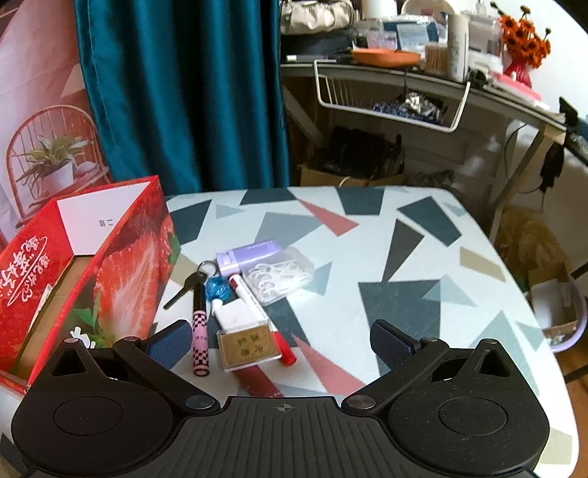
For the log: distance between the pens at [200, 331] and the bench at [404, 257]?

roughly 11.9 inches

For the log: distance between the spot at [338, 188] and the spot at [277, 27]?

roughly 17.6 inches

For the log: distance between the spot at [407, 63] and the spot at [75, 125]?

roughly 45.0 inches

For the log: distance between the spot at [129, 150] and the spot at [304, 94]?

roughly 27.5 inches

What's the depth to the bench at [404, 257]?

roughly 15.1 inches

